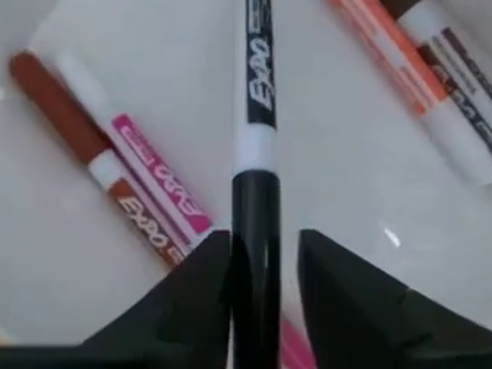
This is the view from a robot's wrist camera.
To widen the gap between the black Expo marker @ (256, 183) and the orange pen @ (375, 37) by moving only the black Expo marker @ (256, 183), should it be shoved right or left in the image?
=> Left
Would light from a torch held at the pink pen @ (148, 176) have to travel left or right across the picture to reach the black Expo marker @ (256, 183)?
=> Right
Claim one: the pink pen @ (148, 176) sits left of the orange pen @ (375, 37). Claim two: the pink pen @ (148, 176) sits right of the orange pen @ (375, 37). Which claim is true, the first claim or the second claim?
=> The first claim
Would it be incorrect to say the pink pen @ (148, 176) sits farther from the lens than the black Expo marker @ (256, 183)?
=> No
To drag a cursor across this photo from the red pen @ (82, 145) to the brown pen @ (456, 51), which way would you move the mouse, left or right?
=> Right
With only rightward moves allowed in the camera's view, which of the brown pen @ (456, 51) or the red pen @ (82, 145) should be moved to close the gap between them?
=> The red pen
